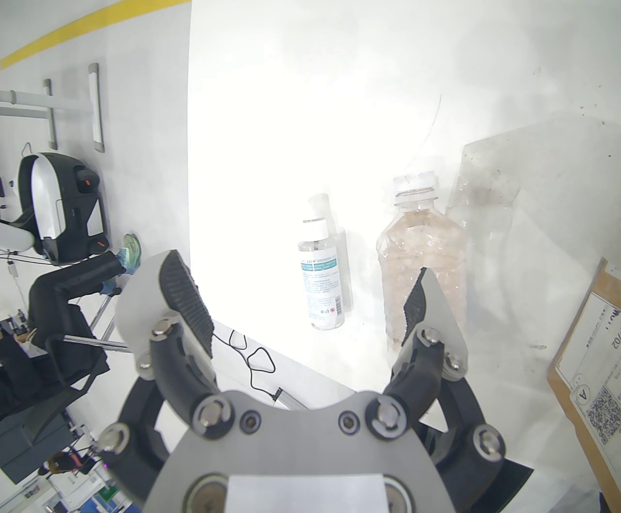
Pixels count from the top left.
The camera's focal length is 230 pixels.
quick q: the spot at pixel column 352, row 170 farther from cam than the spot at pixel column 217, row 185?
no

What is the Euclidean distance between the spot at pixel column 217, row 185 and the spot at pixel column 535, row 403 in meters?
0.426

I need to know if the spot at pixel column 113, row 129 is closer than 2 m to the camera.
yes

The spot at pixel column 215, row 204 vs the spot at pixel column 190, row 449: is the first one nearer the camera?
no

